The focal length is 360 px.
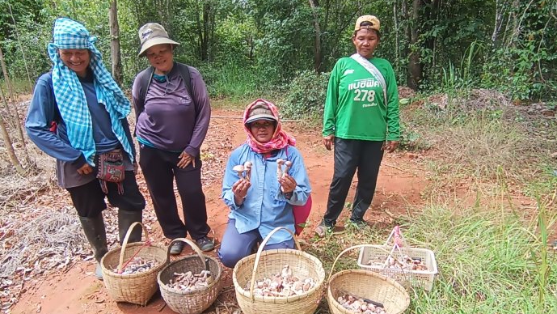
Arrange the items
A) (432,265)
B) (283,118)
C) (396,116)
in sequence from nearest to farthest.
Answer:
(432,265) → (396,116) → (283,118)

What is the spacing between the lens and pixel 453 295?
2.07m

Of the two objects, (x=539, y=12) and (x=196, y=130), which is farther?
(x=539, y=12)

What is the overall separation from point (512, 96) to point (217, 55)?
883 cm

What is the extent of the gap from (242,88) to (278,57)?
1288 mm

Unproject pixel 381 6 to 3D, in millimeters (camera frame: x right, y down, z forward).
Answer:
(2496, -3639, 8795)

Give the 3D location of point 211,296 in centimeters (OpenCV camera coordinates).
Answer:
(-40, 83, 215)

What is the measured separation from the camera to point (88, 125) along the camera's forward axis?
2228 mm

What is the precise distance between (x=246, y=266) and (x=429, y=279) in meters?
1.07

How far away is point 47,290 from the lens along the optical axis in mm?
2650

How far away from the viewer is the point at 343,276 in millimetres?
2174

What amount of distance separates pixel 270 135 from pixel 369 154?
0.93m

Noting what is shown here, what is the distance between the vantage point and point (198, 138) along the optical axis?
100 inches

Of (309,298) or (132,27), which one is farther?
(132,27)

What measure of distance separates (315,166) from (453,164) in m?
1.67

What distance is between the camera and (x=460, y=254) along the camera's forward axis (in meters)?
2.43

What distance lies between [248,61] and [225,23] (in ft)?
5.45

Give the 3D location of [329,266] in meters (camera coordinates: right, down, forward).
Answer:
(0.36, 0.77, 2.55)

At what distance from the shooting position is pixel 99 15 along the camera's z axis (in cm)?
711

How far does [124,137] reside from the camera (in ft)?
7.92

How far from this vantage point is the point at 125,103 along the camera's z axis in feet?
7.98

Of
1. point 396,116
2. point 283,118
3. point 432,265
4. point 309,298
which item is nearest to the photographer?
point 309,298

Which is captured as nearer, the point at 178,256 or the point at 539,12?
the point at 178,256
